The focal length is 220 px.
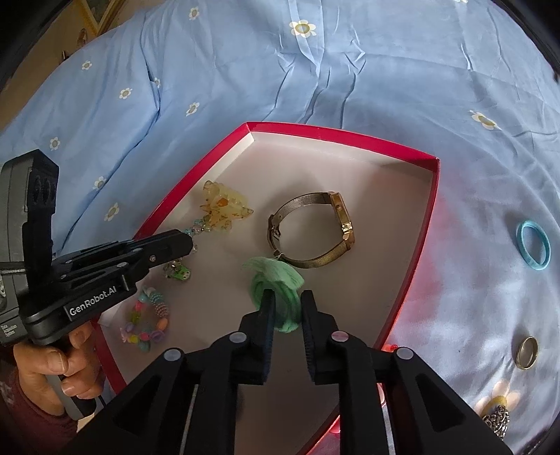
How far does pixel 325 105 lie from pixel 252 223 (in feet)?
0.679

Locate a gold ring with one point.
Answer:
(527,352)

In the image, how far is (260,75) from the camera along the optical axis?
12.90 inches

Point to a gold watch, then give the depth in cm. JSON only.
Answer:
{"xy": [315, 231], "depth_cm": 15.4}

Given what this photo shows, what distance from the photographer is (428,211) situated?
0.112 metres

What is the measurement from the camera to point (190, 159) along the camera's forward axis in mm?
293

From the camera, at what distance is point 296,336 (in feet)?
0.391

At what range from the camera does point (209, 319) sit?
0.140 meters

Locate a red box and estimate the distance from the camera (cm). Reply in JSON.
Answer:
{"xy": [425, 224], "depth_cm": 10.7}

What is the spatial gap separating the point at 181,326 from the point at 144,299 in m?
0.053

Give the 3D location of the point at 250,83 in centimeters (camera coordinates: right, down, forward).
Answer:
(-6.8, -31.2, 34.4)

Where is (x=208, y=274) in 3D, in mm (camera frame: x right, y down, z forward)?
(-60, 27, 161)

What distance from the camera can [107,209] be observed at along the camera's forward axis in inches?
13.72

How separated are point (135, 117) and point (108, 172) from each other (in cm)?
19.8

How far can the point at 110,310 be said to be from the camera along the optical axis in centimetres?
16.0

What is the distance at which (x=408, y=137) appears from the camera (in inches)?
6.63

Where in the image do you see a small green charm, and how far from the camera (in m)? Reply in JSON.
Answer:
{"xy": [179, 273], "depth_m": 0.165}

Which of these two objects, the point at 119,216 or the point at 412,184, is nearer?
the point at 412,184

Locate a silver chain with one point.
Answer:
(497, 420)

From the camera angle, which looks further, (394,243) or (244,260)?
(244,260)

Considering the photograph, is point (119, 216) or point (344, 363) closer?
point (344, 363)

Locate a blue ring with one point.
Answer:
[532,249]

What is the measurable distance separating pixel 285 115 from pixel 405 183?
227 millimetres
